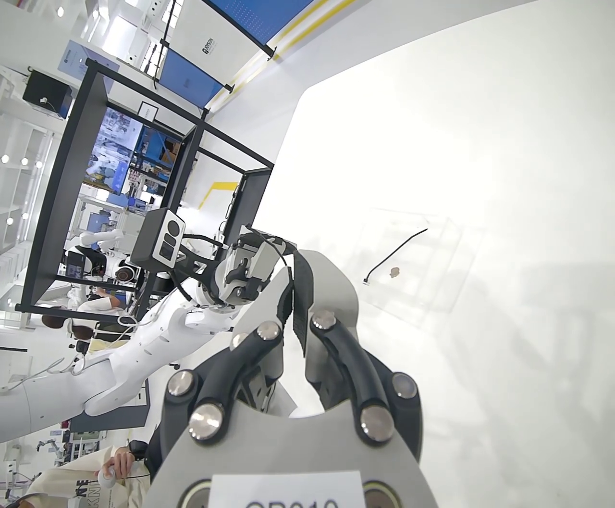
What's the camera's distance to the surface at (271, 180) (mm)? 584mm
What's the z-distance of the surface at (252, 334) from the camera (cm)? 8.5cm
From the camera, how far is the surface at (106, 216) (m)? 3.684m
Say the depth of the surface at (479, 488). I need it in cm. 17.7cm
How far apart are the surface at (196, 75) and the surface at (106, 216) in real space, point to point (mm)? 2687mm
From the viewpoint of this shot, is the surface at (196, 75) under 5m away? yes
